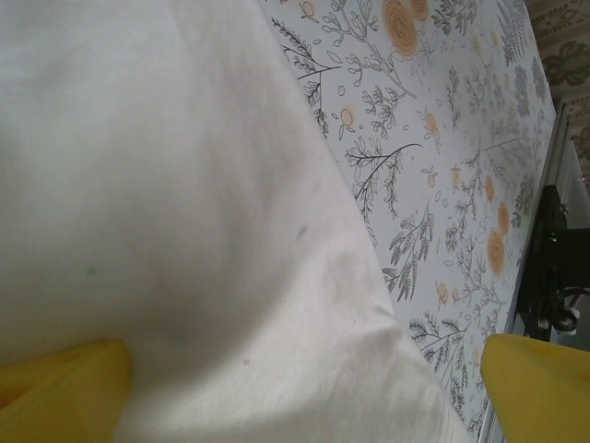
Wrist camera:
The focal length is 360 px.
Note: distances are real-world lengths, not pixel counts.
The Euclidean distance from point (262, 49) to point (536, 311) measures 355 millimetres.
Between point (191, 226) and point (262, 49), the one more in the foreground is point (191, 226).
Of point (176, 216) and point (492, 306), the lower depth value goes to point (176, 216).
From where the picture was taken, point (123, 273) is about 95 millimetres away.
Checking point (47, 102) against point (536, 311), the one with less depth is point (47, 102).
